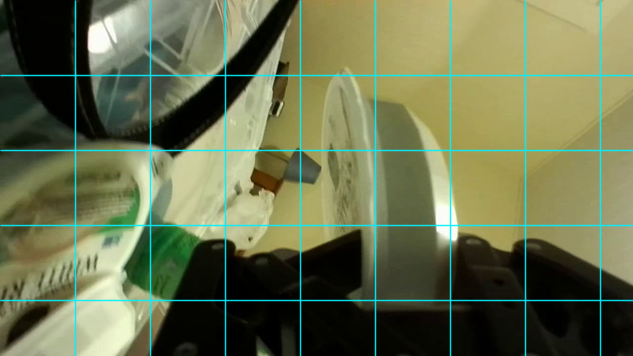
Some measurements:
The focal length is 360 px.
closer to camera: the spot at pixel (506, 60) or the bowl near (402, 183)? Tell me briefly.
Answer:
The bowl near (402, 183), I think.
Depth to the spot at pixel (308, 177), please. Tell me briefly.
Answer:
Close to 6.8 ft.
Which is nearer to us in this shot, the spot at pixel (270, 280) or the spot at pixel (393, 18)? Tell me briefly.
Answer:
It's the spot at pixel (270, 280).
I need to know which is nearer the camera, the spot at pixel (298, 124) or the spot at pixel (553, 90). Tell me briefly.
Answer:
The spot at pixel (553, 90).
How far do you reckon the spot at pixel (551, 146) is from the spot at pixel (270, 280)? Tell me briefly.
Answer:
Best guess: 8.2 ft.
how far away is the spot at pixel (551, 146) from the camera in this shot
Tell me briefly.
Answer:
About 7.1 ft from the camera.
